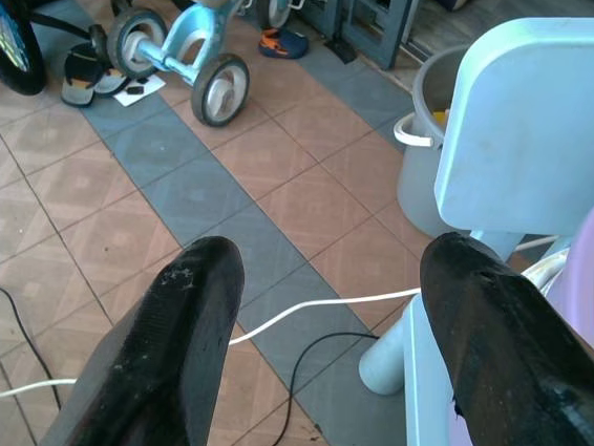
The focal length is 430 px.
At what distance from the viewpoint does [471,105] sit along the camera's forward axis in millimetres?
299

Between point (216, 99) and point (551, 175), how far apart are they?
0.843 metres

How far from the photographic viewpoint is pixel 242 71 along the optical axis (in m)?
1.055

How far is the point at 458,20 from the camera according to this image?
1370mm

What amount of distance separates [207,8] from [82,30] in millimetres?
374

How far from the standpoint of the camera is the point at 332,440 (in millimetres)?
758

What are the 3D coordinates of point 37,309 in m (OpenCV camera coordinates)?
(-0.528, 0.175, 0.866)

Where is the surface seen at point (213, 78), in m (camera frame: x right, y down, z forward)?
(-0.193, -0.336, 0.996)

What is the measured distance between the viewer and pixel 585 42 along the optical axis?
26.2cm

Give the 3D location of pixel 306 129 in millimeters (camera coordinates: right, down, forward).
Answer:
(27, -245, 1120)

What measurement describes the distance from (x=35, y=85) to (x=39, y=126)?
10.4 cm

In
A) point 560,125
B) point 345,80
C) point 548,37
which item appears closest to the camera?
point 548,37

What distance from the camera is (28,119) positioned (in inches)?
44.07

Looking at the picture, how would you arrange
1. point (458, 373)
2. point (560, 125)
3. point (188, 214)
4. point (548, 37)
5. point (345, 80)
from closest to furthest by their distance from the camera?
point (458, 373)
point (548, 37)
point (560, 125)
point (188, 214)
point (345, 80)

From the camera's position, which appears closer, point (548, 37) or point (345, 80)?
point (548, 37)

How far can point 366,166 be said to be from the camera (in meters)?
1.063

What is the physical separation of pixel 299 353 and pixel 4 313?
1.967 feet

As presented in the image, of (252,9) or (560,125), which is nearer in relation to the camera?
(560,125)

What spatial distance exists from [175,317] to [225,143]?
41.77 inches

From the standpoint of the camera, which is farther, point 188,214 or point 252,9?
point 252,9

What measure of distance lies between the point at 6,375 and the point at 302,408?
0.559m

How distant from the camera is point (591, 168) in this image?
331 mm

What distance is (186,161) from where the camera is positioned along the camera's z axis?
3.484ft
